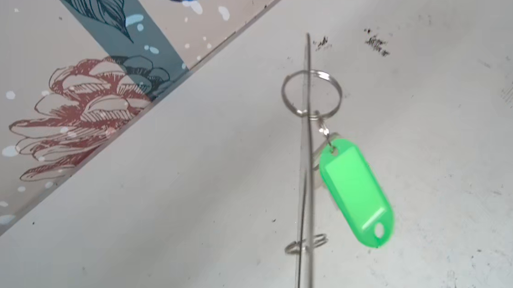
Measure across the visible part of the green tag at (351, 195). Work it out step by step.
Physical size ≈ 2.1 cm
Opposite edges: (337, 204), (377, 181)
Apparent size = √((377 - 337)² + (204 - 181)²) = 46 px
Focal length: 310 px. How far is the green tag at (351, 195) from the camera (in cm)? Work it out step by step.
Distance = focal length × physical size / apparent size = 310 × 2.1 / 46 = 14.2 cm
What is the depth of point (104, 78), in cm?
49.0
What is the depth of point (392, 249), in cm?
36.2
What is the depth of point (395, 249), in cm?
36.2
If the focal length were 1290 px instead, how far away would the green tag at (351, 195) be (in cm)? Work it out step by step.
Distance = focal length × physical size / apparent size = 1290 × 2.1 / 46 = 58.9 cm
